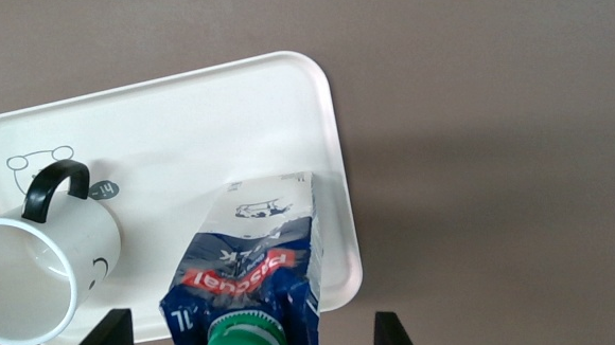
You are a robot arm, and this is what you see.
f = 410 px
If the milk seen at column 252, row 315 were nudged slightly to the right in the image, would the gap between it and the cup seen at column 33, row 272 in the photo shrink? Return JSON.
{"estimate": "no"}
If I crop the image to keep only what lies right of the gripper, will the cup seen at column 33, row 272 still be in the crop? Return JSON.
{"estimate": "no"}
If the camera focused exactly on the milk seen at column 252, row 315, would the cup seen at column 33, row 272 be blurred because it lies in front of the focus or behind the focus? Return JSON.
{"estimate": "behind the focus"}
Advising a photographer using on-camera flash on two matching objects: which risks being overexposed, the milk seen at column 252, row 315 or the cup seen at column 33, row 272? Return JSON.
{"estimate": "the milk"}
